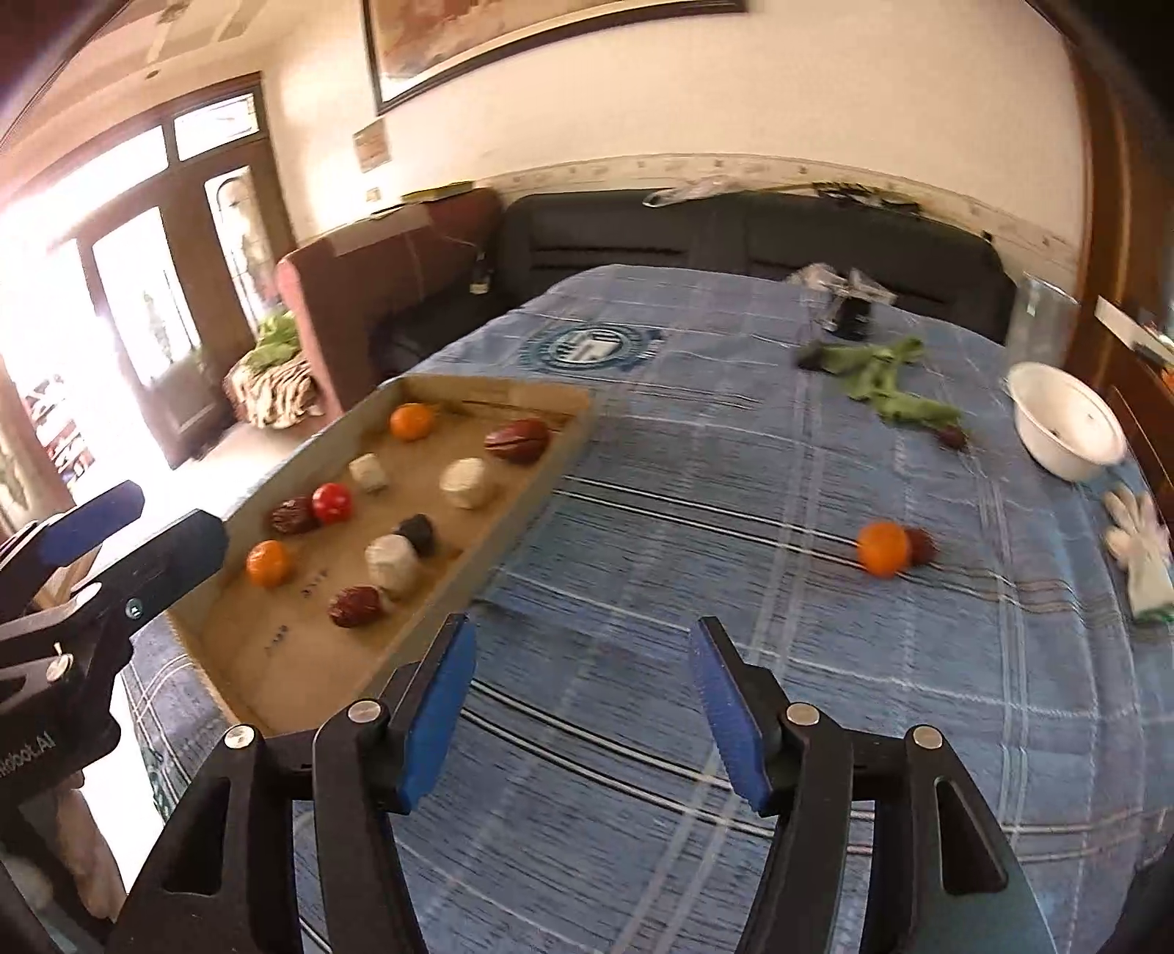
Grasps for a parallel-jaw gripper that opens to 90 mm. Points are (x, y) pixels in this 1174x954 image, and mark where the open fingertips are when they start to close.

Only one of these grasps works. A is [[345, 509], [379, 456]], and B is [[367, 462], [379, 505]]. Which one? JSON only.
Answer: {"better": "B", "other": "blocked"}

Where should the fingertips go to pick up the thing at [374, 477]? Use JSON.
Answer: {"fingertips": [[345, 478], [400, 486]]}

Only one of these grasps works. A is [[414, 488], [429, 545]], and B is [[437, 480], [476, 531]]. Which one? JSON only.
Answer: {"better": "B", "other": "misses"}

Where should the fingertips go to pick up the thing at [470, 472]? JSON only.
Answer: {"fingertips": [[434, 509], [509, 481]]}

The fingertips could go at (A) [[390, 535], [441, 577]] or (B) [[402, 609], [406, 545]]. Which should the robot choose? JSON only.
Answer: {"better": "B", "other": "blocked"}

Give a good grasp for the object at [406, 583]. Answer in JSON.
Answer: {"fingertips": [[362, 575], [395, 616]]}

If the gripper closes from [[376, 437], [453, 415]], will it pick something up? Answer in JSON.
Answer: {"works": true}

